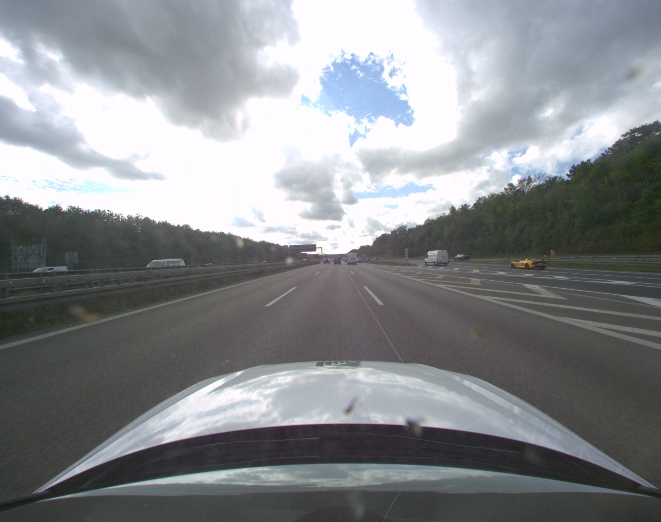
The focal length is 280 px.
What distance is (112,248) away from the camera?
2951 inches

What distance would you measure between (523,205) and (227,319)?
3191 inches

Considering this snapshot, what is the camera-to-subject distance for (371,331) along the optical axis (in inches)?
224

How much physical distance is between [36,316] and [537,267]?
34998mm

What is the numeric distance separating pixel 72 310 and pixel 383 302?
9646mm

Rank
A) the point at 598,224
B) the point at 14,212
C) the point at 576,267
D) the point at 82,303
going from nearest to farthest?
the point at 82,303, the point at 576,267, the point at 598,224, the point at 14,212

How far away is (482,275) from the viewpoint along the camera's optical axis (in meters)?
21.1

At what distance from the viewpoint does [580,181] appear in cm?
4844

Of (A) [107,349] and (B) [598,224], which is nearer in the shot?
(A) [107,349]

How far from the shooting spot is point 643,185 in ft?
138

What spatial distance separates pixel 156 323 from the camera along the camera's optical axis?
22.7ft

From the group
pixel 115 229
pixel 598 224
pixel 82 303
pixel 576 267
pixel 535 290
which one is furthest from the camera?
pixel 115 229

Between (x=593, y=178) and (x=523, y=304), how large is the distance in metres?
79.5

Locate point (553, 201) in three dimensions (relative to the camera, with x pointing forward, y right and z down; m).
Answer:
(57.50, 47.11, -12.34)

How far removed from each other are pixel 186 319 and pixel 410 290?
896 cm

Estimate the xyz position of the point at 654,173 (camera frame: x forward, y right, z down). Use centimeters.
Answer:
(4252, 5108, -1357)

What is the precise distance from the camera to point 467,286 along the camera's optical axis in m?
13.7

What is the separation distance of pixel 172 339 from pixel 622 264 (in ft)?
124

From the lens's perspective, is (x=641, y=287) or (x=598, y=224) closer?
(x=641, y=287)

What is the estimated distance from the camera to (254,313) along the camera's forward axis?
314 inches

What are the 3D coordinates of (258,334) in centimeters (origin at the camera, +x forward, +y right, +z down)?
(574, -148, 149)

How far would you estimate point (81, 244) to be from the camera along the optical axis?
64.3 meters

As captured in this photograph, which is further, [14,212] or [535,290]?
[14,212]
